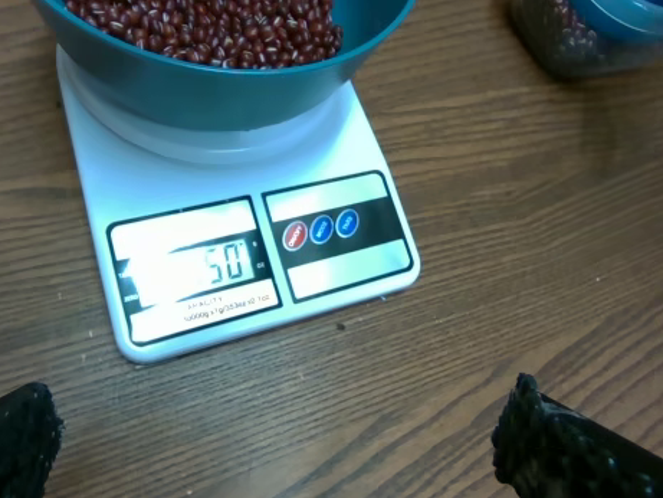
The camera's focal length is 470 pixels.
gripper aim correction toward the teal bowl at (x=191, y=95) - 3.3 cm left, then 4.7 cm up
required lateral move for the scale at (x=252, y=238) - left
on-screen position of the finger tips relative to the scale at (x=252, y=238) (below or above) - below
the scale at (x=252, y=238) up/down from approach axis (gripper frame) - 2.2 cm down
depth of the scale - 22.2 cm
